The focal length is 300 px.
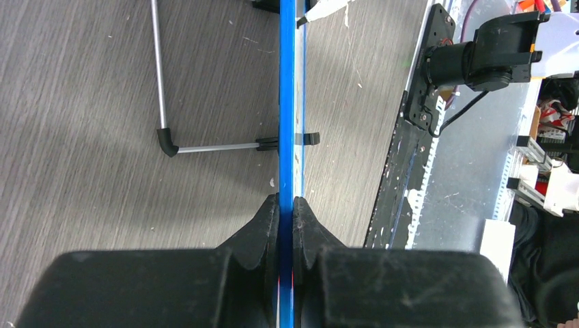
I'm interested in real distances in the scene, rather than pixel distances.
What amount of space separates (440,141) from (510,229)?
34.2cm

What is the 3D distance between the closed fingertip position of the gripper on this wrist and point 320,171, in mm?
232

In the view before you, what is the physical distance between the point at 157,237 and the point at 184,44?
17.7cm

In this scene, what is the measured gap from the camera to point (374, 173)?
1.452ft

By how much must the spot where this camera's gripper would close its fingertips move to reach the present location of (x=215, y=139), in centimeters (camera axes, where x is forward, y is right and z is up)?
(14.2, -7.1, 4.4)

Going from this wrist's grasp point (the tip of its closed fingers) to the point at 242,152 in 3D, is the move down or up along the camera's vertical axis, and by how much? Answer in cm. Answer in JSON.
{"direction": "up", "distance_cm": 3.2}

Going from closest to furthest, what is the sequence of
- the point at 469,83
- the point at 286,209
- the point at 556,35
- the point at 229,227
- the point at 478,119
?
the point at 286,209
the point at 229,227
the point at 556,35
the point at 469,83
the point at 478,119

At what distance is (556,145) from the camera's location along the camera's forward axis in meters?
2.605

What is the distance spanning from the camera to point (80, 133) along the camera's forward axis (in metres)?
0.227

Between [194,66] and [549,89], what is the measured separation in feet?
12.905

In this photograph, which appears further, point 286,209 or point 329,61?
point 329,61

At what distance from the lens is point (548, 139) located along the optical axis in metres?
2.791

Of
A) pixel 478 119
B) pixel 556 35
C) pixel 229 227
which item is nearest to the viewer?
pixel 229 227

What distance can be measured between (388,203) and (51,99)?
17.00 inches

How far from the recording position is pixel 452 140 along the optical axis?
0.565 m

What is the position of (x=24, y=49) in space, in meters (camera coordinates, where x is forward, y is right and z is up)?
(0.203, -0.184, 0.081)

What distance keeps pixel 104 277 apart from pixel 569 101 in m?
4.127

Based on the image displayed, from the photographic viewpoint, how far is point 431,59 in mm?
464

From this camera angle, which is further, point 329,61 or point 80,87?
point 329,61

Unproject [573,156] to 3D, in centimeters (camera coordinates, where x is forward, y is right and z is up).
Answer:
(230.6, 224.2, 7.2)

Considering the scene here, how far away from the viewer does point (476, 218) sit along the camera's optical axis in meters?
0.669

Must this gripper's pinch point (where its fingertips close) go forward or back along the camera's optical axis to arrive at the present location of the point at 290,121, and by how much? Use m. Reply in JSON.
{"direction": "back", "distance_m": 0.042}

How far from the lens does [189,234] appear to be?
11.31 inches

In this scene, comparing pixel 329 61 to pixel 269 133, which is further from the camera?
pixel 329 61

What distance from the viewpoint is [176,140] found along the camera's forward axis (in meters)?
0.270

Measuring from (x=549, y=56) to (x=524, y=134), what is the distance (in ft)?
1.802

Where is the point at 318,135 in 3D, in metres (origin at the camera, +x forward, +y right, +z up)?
(0.336, 0.033, 0.034)
